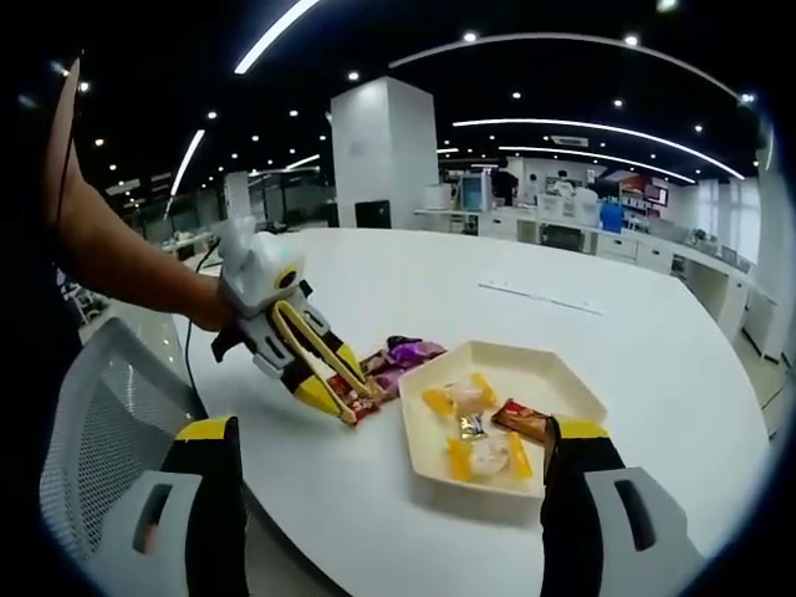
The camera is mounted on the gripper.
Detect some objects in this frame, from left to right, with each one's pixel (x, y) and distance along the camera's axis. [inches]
1. white pillar: [238, 203]; 192.6 in
2. white pillar: [386, 146]; 101.3 in
3. purple snack packet: [388, 379]; 11.4 in
4. purple snack packet: [412, 355]; 13.1 in
5. yellow wrapped snack: [468, 460]; 6.8 in
6. beige hexagonal tray: [541, 381]; 10.7 in

